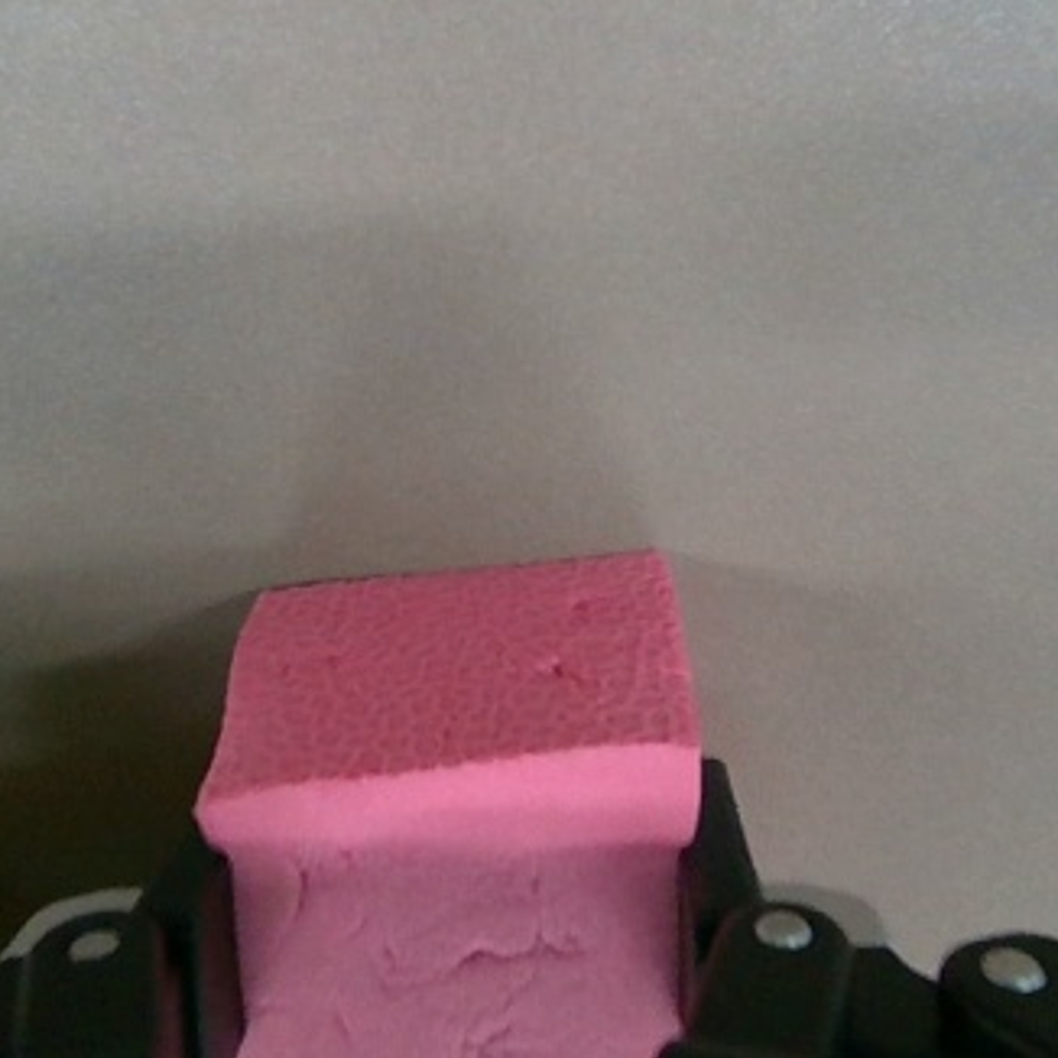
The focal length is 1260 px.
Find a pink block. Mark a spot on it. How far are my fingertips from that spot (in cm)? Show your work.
Where the fingertips would meet: pixel (470, 819), depth ≈ 16.4 cm
Pink block: pixel (449, 803), depth ≈ 13.2 cm
Ahead = object depth - fingertip depth = 13.2 - 16.4 = -3.2 cm
Right of the fingertips ≈ 0.0 cm
Down from the fingertips ≈ -1.3 cm
Straight-line distance = √(ahead² + right² + down²) = √((-3.2)² + 0.0² + (-1.3)²) = 3.5 cm
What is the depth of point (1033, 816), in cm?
19.4
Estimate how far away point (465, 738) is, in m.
0.137
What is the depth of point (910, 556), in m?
0.184
